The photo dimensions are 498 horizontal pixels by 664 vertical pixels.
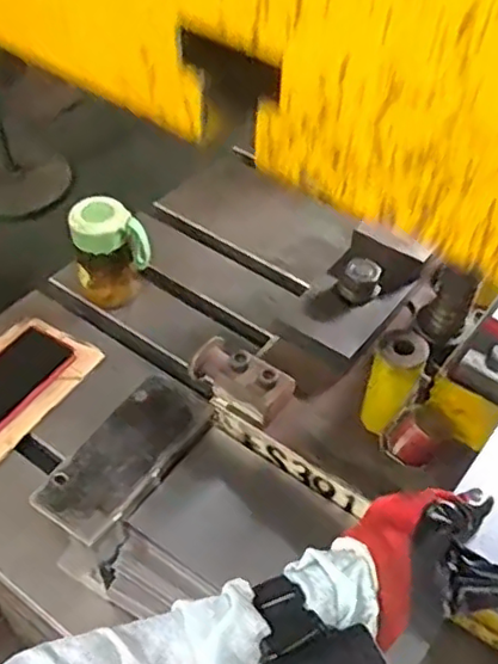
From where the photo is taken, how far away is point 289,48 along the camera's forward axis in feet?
0.681

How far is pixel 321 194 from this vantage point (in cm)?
23.4

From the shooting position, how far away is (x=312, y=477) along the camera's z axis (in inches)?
23.60

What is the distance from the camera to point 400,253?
0.678 metres

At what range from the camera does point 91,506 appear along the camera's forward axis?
1.891 feet

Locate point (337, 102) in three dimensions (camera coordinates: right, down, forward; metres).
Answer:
(0.026, -0.065, 0.209)

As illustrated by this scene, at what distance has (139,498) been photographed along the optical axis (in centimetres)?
57.8

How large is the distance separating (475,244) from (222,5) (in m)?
0.102

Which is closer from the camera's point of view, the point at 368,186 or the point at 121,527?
the point at 368,186

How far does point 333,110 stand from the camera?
21.1 cm

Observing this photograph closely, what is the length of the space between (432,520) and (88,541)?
28.3 centimetres

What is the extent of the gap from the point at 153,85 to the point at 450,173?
0.112 m

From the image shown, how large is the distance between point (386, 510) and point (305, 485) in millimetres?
187

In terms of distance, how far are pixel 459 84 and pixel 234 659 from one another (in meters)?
0.286

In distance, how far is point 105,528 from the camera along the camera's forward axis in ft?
1.798

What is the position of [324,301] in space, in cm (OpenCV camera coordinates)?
(7.5, -2.7, 69.4)

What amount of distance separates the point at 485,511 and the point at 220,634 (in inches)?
8.17

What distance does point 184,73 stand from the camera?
244 mm

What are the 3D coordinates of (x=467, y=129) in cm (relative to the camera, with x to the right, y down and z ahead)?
(5.7, -5.2, 18.7)
